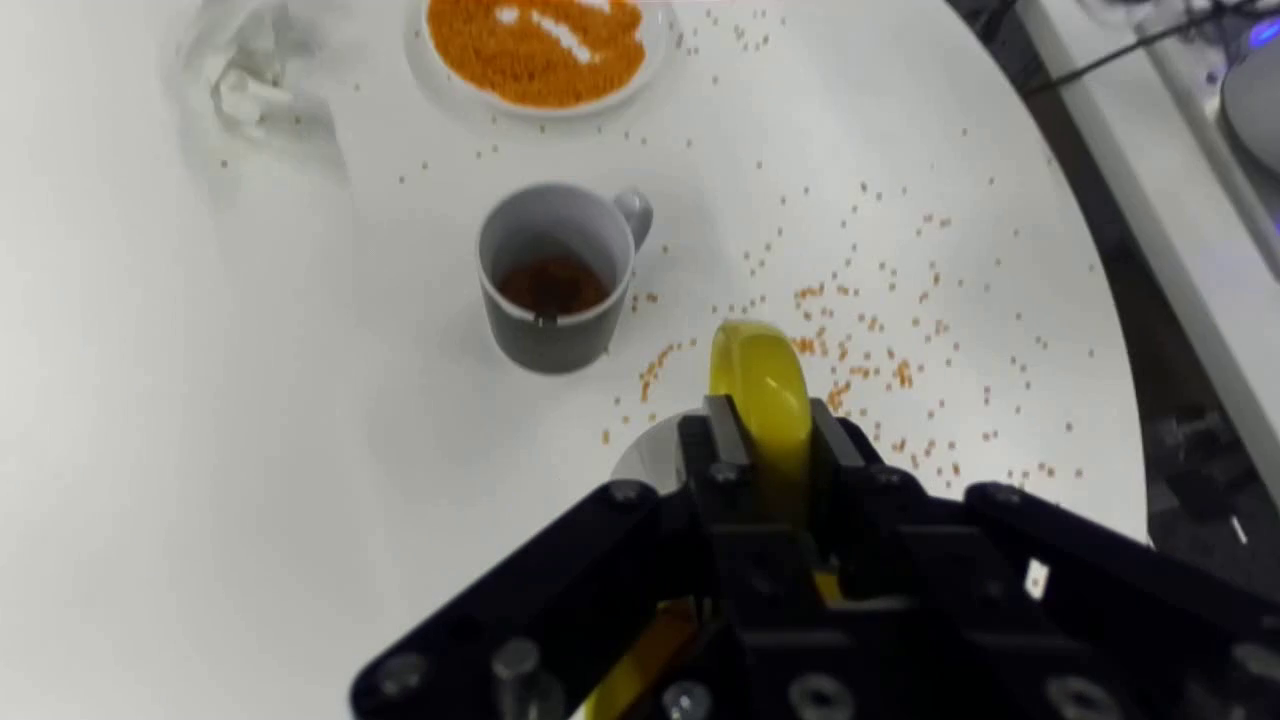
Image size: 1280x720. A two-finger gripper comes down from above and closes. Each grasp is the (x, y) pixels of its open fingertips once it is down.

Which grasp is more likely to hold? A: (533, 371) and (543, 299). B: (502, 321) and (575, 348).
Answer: A

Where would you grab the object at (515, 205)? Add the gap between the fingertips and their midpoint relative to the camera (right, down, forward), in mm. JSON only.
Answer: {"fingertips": [[467, 288], [618, 331]], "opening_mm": 90, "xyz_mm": [-50, -28, 392]}

